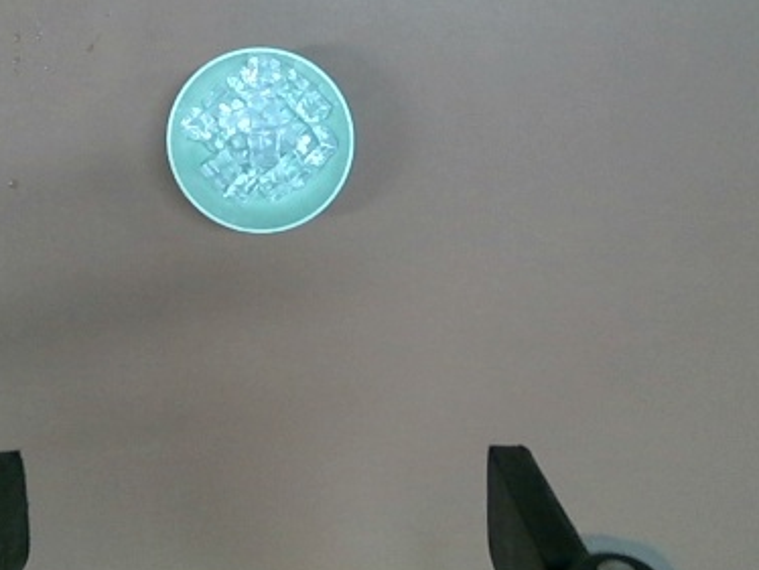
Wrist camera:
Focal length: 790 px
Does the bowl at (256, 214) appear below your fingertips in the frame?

No.

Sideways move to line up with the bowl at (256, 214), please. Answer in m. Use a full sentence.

Centering the tool tip on the bowl at (256, 214) calls for a sideways translation of 0.025 metres to the left.

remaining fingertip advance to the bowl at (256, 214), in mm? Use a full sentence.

Ignoring sideways offset, the bowl at (256, 214) is ahead of the fingertips along the approach axis by 432 millimetres.

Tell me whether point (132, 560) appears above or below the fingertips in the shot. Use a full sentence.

In the shot, point (132, 560) is below the fingertips.

